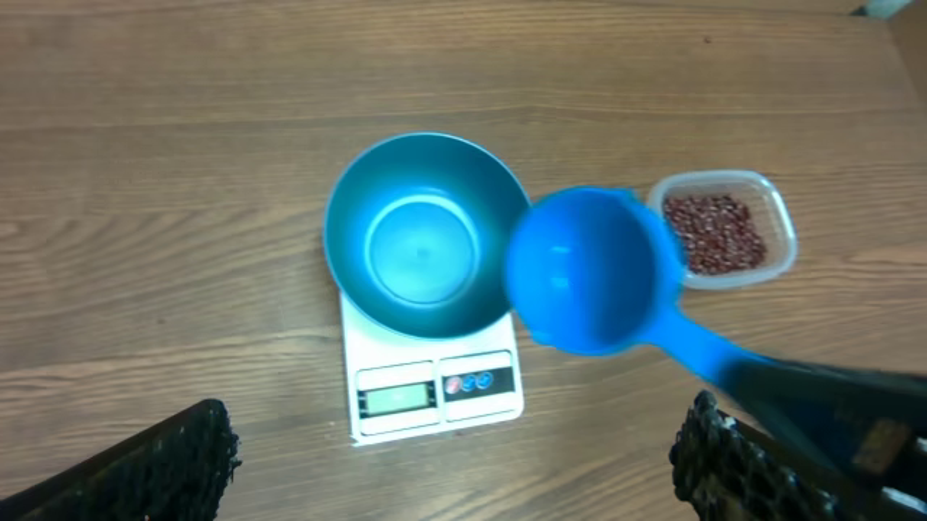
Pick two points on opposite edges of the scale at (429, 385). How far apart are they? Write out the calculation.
Real size: about 15.2 cm
Opposite edges: (347, 369), (516, 356)
Size in the image = sqrt((516 - 347)^2 + (369 - 356)^2) = 169 px
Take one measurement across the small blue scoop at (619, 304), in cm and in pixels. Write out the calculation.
Real size: about 7.7 cm
Opposite edges: (559, 348), (682, 259)
Size in the image = sqrt((682 - 559)^2 + (348 - 259)^2) = 152 px
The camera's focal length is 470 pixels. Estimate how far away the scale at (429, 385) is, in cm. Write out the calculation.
Distance = focal length * real size / size in the image = 470 * 15.2 / 169 = 42.3 cm
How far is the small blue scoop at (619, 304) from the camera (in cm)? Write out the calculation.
Distance = focal length * real size / size in the image = 470 * 7.7 / 152 = 23.8 cm
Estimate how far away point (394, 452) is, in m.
0.410
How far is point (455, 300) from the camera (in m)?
0.427
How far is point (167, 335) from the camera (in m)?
0.391
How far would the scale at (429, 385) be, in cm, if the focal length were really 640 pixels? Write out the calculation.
Distance = focal length * real size / size in the image = 640 * 15.2 / 169 = 57.6 cm
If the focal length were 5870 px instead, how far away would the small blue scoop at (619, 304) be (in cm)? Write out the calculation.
Distance = focal length * real size / size in the image = 5870 * 7.7 / 152 = 297.4 cm
